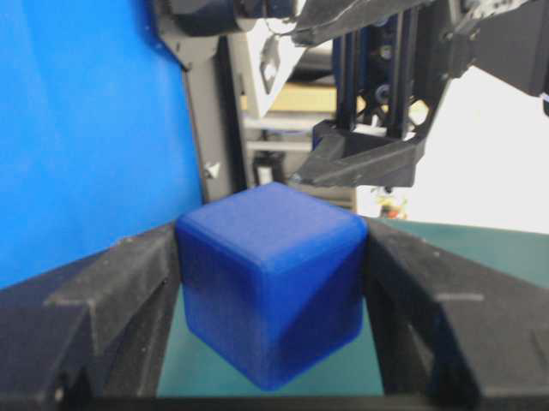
From the image, the width of the blue block is estimated at 0.048 metres.
